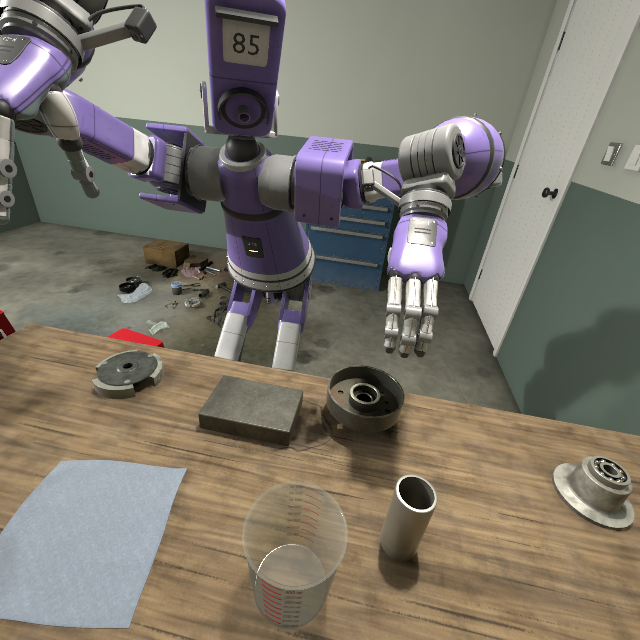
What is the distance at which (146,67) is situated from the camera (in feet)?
9.540

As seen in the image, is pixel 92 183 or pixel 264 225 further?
pixel 264 225

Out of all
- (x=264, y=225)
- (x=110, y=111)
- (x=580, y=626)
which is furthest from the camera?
(x=110, y=111)

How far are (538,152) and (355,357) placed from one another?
1.732m

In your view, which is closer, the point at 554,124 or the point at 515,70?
the point at 554,124

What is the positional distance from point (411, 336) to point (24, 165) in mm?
4711

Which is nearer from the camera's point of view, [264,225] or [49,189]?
[264,225]

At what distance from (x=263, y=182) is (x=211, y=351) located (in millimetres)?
1512

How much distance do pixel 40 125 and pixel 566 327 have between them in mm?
1913

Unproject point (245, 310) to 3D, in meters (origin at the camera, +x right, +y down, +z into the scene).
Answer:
(-0.253, -0.032, 1.178)

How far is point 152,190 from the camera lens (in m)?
3.427

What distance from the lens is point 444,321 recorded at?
2666 millimetres

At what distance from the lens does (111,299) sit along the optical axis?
2516mm

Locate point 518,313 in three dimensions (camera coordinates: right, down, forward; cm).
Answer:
(119.5, -3.9, 209.1)

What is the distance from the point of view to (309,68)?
271.1 cm

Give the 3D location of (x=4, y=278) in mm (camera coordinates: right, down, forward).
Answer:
(-2404, -316, 2647)

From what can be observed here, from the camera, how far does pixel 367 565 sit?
36.4 centimetres

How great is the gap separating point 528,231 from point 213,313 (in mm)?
2110

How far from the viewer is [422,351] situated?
1.259 ft

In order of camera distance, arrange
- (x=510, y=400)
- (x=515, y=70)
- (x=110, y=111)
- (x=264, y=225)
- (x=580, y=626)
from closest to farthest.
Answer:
(x=580, y=626)
(x=264, y=225)
(x=510, y=400)
(x=515, y=70)
(x=110, y=111)

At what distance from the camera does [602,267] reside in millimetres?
1412

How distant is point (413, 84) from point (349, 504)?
3.076 meters

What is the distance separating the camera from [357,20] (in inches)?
99.14
